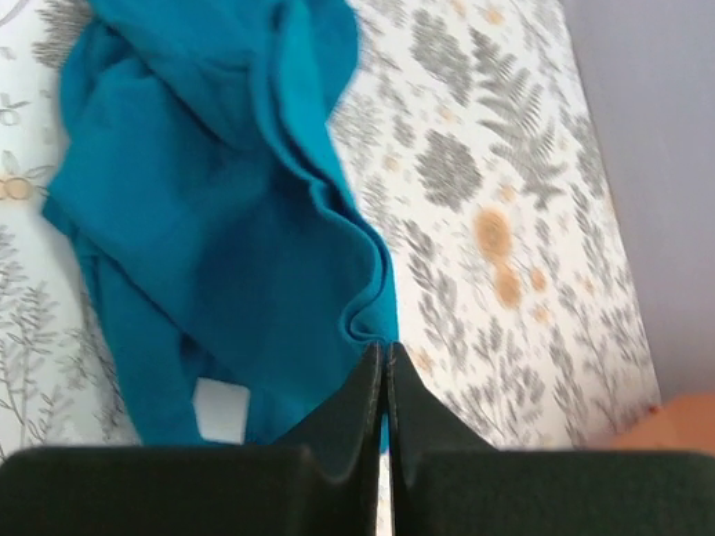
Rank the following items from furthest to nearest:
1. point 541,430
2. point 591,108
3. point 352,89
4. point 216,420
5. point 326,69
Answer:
point 591,108, point 541,430, point 352,89, point 326,69, point 216,420

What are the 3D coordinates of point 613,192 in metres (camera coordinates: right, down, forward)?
(0.261, -0.077, 0.539)

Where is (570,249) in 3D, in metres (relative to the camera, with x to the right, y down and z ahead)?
(0.184, -0.016, 0.456)

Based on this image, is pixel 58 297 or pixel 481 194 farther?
pixel 481 194

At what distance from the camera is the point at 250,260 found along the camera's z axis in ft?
0.744

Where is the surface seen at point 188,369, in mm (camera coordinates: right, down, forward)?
(-75, 45, 245)

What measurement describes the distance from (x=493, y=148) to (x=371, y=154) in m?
0.122

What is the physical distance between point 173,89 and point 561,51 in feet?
1.319

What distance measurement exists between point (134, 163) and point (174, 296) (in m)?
0.056

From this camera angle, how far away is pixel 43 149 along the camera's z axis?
247mm

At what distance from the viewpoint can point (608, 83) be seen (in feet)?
1.742

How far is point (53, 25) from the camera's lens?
0.851ft

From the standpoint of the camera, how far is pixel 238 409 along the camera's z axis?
0.264 m

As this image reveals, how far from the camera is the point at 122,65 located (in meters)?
0.236

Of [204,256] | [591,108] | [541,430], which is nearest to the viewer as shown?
[204,256]

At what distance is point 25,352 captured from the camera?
23.0 cm

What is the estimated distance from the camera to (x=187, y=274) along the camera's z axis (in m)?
0.226

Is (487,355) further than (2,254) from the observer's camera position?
Yes

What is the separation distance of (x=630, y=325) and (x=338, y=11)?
0.378 meters

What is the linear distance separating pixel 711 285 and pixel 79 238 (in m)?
0.512

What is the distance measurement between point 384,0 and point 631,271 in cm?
34.3

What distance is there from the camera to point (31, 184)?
242mm
